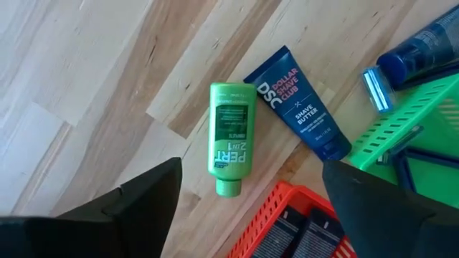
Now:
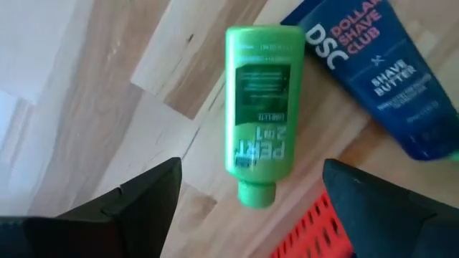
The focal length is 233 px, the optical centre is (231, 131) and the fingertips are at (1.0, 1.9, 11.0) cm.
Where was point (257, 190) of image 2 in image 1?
[229, 184]
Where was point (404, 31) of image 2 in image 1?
[312, 89]
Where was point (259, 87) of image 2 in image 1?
[230, 118]
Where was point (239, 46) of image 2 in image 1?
[218, 94]
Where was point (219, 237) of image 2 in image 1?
[203, 225]
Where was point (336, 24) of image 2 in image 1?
[274, 82]
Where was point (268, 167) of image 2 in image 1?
[235, 168]
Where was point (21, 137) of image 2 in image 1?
[59, 150]
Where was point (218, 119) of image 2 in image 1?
[203, 137]
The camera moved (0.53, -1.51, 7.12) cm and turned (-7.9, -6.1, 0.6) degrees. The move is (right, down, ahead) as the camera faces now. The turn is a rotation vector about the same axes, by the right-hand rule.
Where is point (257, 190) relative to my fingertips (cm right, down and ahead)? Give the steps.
Match in image 1: (229, 184)
Lens distortion: small
Without the rotation = (229, 184) rotated by (7.9, 6.1, -0.6) degrees = (254, 151)
Shift in y = 151 − 190 = -39 px
Pixels from centre = 151 − 131 = 20 px
Depth = (focal length × move down − pixels from centre × move ahead) / shift = (233 × (-1.51) − 20 × 7.12) / (-39) = (-351.83 − 142.4) / (-39) = -494.23 / (-39) = 12.7 cm
Right of the camera = (x − centre x) × depth / focal length = (257 − 231) × 12.7 / 233 = 1.4 cm
Down from the camera = (y − centre y) × depth / focal length = (190 − 131) × 12.7 / 233 = 3.2 cm
Offset = (right, down, depth) − fingertips = (1.4, 3.2, 12.7) − (1.0, 1.9, 11.0) = (0.4, 1.3, 1.7) cm
Is that point where the fingertips would close? no
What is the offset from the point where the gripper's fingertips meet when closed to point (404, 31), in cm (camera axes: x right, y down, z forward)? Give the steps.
Match in image 1: (312, 89)
Lens distortion: small
Without the rotation = (312, 89) rotated by (7.9, 6.1, -0.6) degrees = (344, 51)
Shift in x = 344 − 404 = -60 px
Pixels from centre = 344 − 231 = 113 px
Depth = (focal length × move right − pixels from centre × move ahead) / shift = (233 × 0.53 − 113 × 7.12) / (-60) = (123.49 − 804.56) / (-60) = -681.07 / (-60) = 11.4 cm
Right of the camera = (x − centre x) × depth / focal length = (404 − 231) × 11.4 / 233 = 8.5 cm
Down from the camera = (y − centre y) × depth / focal length = (31 − 131) × 11.4 / 233 = -4.9 cm
Offset = (right, down, depth) − fingertips = (8.5, -4.9, 11.4) − (1.0, 1.9, 11.0) = (7.5, -6.8, 0.4) cm
Is that point where the fingertips would close? no
